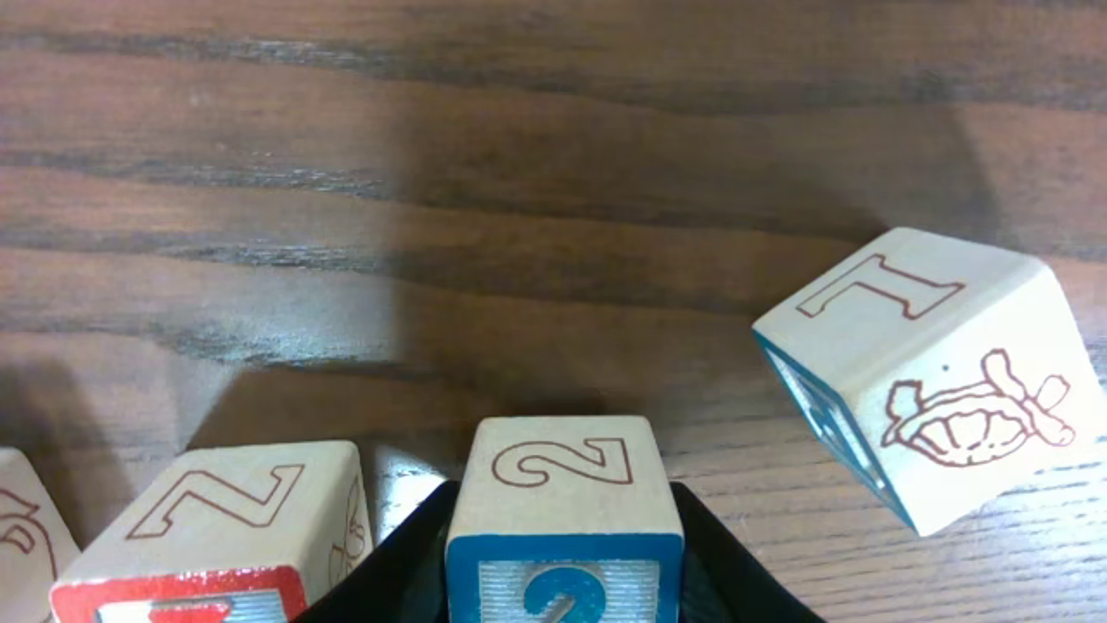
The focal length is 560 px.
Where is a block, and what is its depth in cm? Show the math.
Pixel: (566, 535)
Endpoints: (452, 520), (678, 520)
Size in the image = 678 - 452 = 226 px
Actual size ~ 2.9 cm
Distance from the camera = focal length * actual size / size in the image = 560 * 2.9 / 226 = 7.2 cm
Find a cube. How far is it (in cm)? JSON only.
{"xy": [239, 537], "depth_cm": 7.3}
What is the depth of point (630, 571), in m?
0.071
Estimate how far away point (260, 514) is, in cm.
7.8
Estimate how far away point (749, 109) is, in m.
0.088
